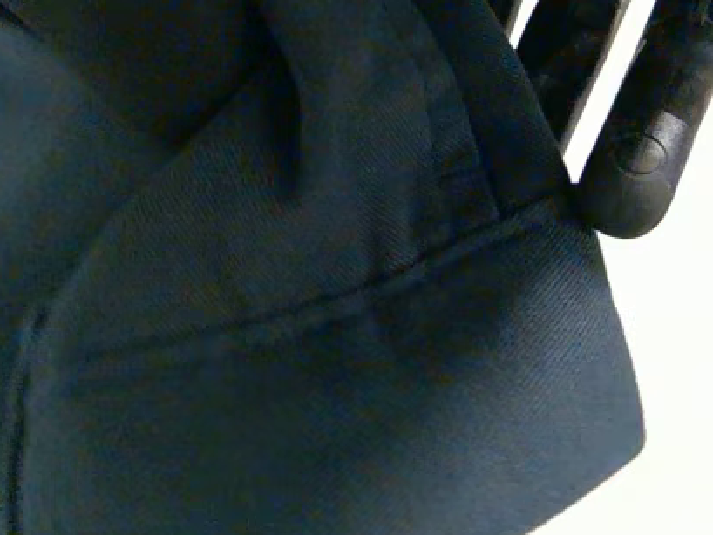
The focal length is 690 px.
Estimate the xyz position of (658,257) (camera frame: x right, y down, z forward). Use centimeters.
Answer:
(27.6, -0.9, 61.1)

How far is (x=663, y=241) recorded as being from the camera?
60.9cm

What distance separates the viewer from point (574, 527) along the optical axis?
597mm

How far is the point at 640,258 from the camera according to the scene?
2.017ft

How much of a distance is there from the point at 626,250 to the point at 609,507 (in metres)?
0.227

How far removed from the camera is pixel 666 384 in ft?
1.950

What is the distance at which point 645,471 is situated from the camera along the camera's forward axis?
0.588 m

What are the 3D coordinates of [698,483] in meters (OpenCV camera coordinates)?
(0.291, 0.184, 0.575)

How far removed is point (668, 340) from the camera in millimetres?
599

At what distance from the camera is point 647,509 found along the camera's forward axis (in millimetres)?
583

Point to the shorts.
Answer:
(291, 415)

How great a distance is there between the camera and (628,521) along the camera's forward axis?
58.6cm
